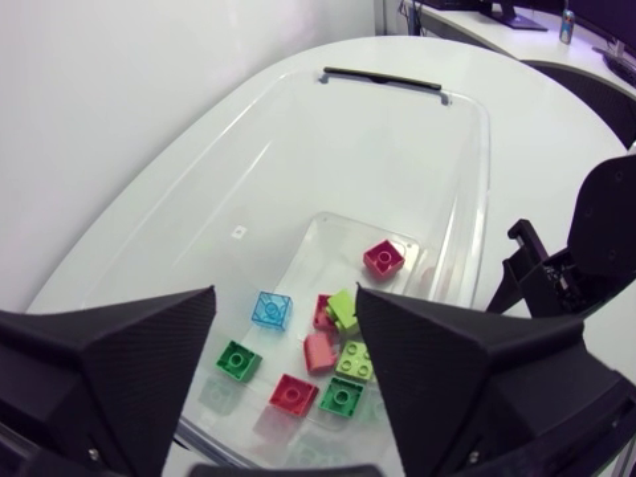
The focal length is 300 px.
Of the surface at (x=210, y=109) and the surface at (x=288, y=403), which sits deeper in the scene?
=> surface at (x=210, y=109)
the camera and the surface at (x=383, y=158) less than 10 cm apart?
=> no
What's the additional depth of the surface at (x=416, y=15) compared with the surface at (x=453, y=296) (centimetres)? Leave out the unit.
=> 87.8
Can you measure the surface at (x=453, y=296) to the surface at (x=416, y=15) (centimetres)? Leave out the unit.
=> 138.4
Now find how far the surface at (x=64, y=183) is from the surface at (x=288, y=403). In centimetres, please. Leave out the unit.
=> 45.8
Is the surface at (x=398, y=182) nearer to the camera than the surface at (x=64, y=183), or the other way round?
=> surface at (x=398, y=182)
